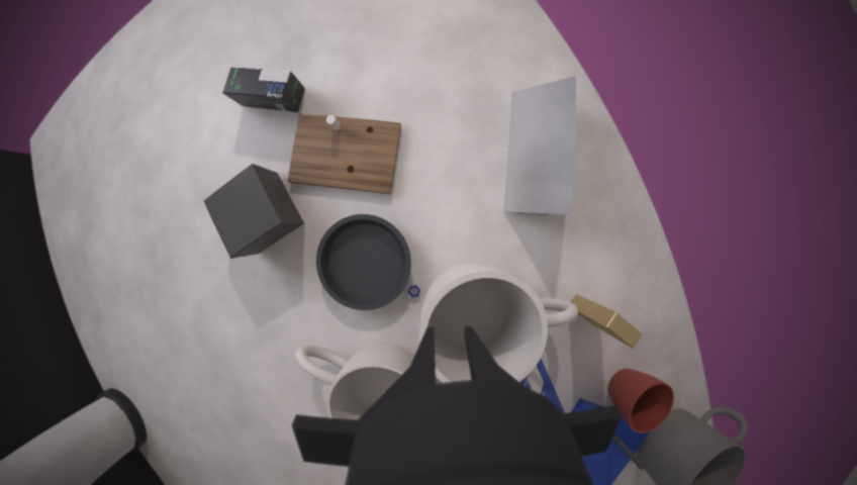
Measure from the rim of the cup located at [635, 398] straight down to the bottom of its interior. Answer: 5 centimetres
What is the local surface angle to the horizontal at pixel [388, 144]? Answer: 0°
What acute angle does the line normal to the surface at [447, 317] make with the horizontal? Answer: 90°
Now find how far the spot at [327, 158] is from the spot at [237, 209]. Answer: 9 centimetres
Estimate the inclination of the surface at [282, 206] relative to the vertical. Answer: 0°
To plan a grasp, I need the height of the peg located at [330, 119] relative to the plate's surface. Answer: 2 centimetres
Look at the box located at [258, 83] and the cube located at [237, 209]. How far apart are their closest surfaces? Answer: 6 centimetres
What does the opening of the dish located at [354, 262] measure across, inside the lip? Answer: 7 centimetres
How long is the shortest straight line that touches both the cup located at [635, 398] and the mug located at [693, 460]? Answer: 5 centimetres
